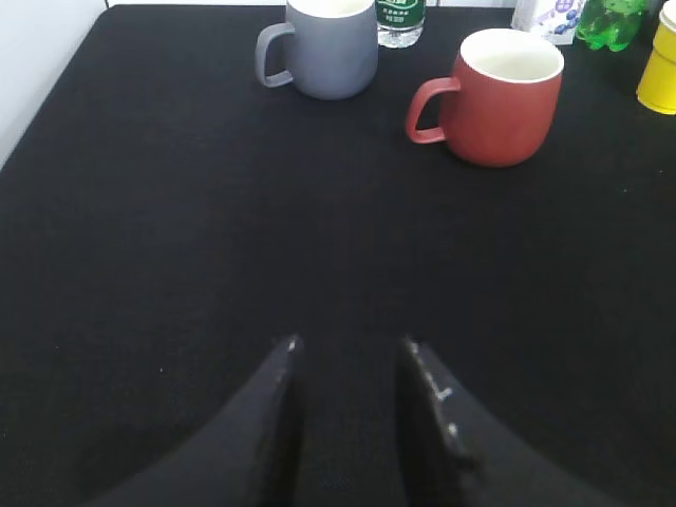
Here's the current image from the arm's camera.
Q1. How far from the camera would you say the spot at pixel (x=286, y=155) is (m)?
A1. approximately 0.437 meters

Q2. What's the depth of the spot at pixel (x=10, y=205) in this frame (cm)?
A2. approximately 39.3 centimeters

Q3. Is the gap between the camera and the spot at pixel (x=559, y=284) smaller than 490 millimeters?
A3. yes

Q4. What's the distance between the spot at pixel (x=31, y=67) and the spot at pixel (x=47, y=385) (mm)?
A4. approximately 351 millimeters

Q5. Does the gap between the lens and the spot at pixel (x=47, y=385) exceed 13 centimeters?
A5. yes

